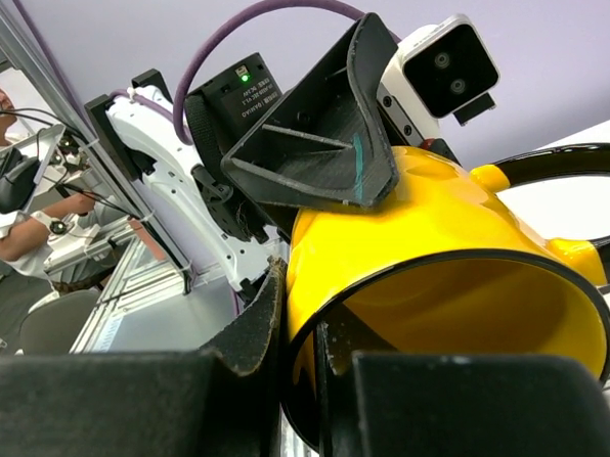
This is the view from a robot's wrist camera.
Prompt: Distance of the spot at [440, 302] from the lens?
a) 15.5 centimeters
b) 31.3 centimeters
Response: a

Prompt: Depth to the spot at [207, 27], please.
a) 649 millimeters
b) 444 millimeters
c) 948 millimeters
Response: a

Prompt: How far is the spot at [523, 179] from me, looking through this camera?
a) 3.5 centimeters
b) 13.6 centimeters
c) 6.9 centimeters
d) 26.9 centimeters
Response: b

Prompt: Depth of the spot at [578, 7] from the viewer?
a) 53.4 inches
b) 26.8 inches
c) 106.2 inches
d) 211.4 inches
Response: b

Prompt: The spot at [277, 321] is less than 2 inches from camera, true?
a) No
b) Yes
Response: a

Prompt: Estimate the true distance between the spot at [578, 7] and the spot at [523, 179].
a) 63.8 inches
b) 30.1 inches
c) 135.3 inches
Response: b

